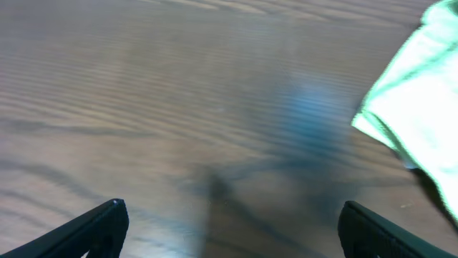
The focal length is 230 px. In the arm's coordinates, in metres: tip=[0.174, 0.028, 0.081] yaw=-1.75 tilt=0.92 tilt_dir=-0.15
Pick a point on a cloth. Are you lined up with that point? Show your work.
Cloth: pixel (408, 113)
Where the gripper would land if lowered straight down: (233, 228)
Offset right in the picture ≈ 0.151 m
Offset up in the picture ≈ 0.090 m
Picture right, in the arm's axes = (cos(yaw), sin(yaw)) = (cos(-1.75), sin(-1.75)) = (-0.178, -0.984)
Picture up, in the arm's axes = (-sin(yaw), cos(yaw)) = (0.984, -0.178)
Move = offset right * picture right + offset up * picture up = 0.151 * (-0.178, -0.984) + 0.090 * (0.984, -0.178) = (0.062, -0.165) m
Goal = tip + move = (0.174, 0.028) + (0.062, -0.165) = (0.236, -0.137) m
Distance to move = sqrt(0.062^2 + (-0.165)^2) = 0.176 m
Lined up (within 0.02 m)? 0.176 >= 0.02, so no
